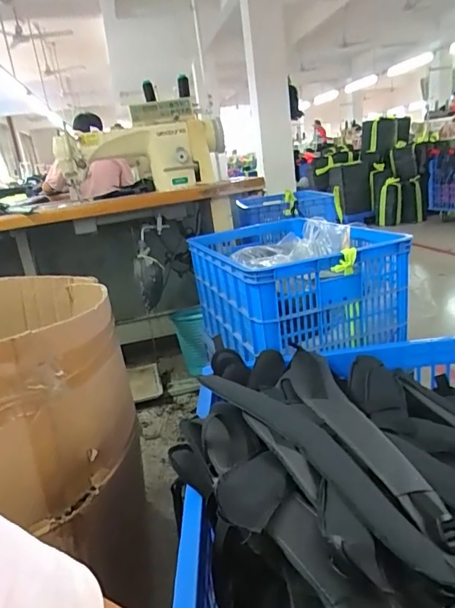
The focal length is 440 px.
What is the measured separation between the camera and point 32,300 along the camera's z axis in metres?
1.026

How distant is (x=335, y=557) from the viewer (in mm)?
371

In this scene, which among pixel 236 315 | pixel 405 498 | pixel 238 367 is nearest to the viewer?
pixel 405 498

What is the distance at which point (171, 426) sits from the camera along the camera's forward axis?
150.4 cm

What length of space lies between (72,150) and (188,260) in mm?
594

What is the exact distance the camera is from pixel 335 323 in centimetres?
103.5

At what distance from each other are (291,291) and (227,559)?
1.830 ft

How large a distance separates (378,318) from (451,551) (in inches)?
24.56

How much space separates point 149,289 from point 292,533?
1.114 metres

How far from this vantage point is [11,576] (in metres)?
0.238

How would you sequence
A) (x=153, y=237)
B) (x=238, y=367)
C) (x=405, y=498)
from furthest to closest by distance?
1. (x=153, y=237)
2. (x=238, y=367)
3. (x=405, y=498)

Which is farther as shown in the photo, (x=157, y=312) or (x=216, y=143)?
(x=157, y=312)

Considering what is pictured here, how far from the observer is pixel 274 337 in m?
0.973

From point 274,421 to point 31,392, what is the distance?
0.335m

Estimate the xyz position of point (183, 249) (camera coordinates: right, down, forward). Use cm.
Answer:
(-17.8, -21.9, 178.0)

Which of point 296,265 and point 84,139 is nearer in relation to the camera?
point 296,265

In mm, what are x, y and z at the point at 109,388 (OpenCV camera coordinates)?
(-185, 133, 690)

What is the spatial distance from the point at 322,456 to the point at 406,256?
61.3cm

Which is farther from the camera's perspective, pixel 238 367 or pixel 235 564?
pixel 238 367

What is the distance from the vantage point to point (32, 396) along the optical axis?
1.913ft

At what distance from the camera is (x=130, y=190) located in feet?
5.060

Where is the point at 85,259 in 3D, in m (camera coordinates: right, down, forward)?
(-0.595, -0.186, 1.829)

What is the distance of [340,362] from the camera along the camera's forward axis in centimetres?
90.2
